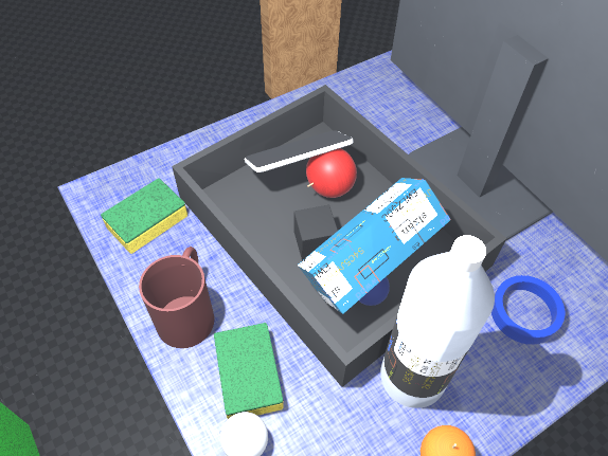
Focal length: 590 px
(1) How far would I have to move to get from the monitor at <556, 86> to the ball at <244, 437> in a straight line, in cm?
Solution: 57.8 cm
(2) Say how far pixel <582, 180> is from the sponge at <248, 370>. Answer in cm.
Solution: 50.5 cm
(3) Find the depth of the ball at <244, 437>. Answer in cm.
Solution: 68.1 cm
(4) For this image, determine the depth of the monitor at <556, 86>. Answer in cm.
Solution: 73.9 cm
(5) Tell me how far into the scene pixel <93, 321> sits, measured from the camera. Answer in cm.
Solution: 164.0 cm
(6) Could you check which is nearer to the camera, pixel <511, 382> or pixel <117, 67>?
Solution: pixel <511, 382>
